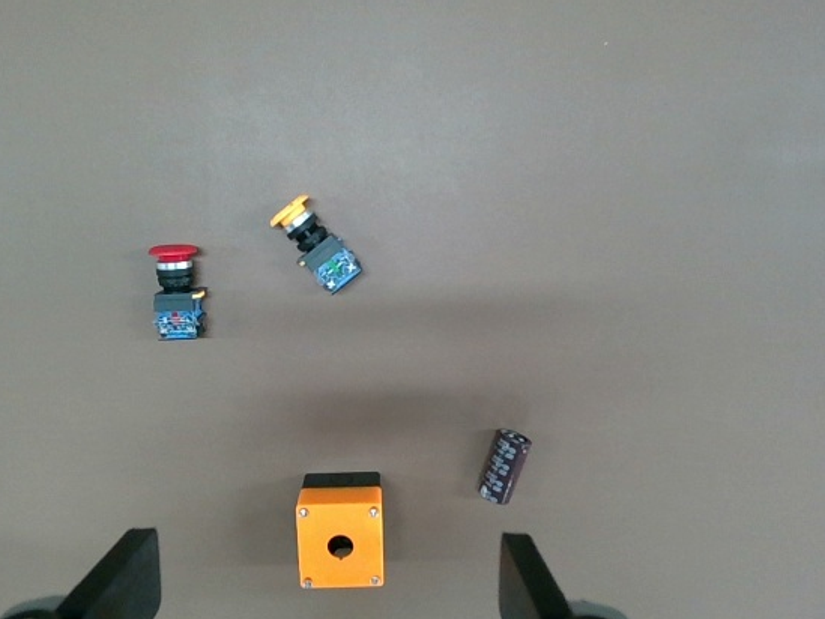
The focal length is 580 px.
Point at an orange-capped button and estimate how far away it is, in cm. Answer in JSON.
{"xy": [313, 244], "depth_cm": 47.7}
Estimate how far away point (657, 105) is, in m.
0.477
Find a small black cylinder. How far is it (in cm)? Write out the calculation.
Pixel: (504, 466)
Opposite edges: (490, 500), (516, 431)
Apparent span = sqrt((516 - 490)^2 + (500 - 431)^2) = 74 px
True span ≈ 6.7 cm
Distance from the camera = focal length * true span / apparent span = 580 * 6.7 / 74 = 52.5 cm
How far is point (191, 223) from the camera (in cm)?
49.5
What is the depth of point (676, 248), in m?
0.501
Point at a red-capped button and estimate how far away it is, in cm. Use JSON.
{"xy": [176, 292], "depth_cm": 49.1}
